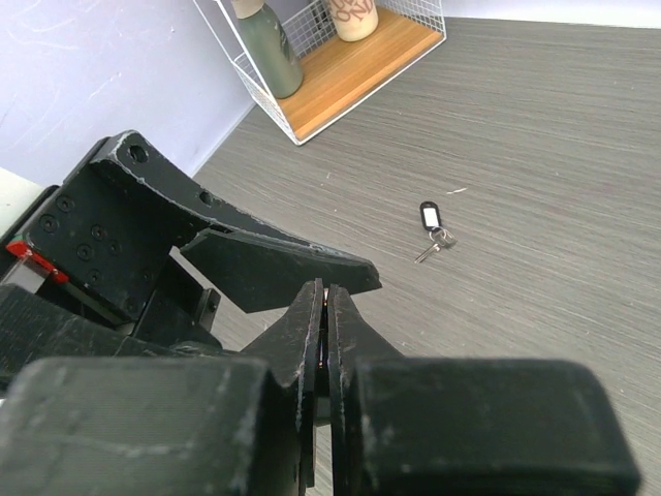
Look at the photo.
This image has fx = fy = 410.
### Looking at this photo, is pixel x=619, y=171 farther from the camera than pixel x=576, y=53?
nope

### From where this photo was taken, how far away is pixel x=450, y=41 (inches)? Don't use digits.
twenty-five inches

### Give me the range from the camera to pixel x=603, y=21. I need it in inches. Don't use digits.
twenty-two inches

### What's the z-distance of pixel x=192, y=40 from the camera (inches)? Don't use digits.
twenty-seven inches

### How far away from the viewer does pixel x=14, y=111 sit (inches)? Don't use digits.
twenty-one inches

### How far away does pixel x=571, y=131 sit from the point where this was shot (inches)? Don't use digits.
nineteen inches

